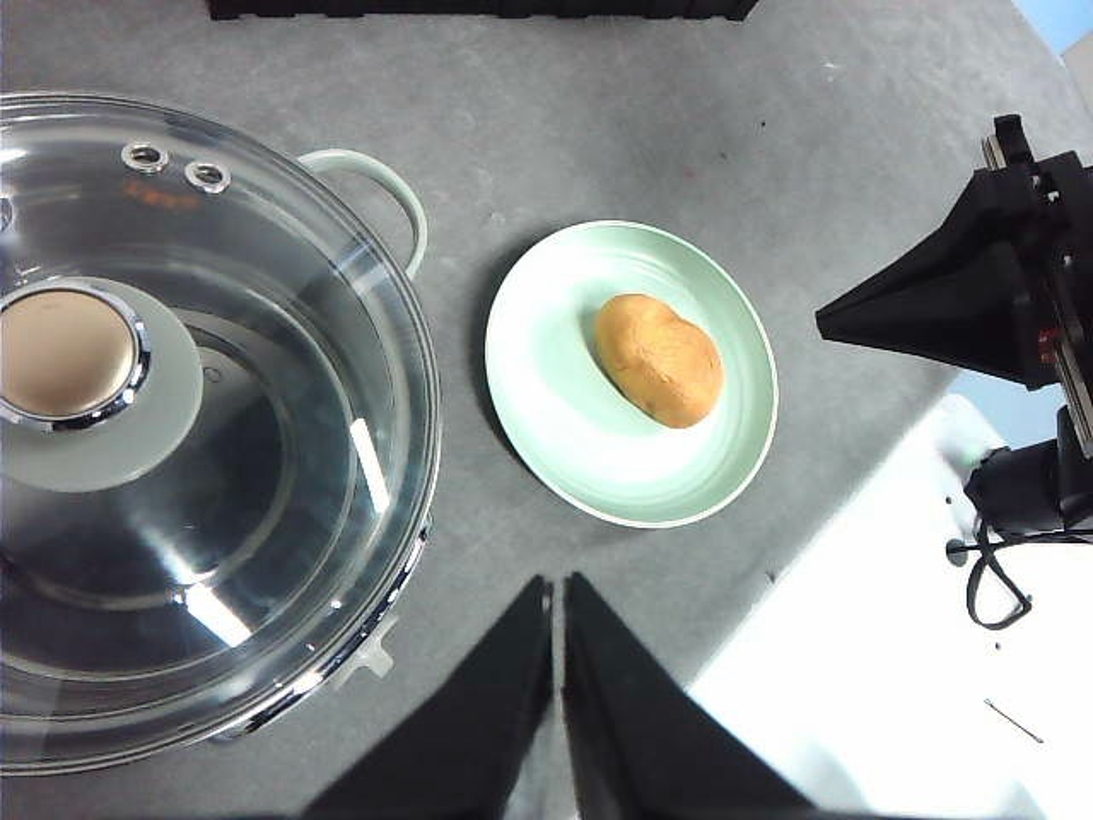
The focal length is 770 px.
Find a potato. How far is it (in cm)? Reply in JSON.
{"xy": [658, 357], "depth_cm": 47.8}
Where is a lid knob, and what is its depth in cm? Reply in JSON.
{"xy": [74, 345], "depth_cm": 22.9}
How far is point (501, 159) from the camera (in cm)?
53.0
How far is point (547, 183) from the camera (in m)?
0.539
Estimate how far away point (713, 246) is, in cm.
57.4
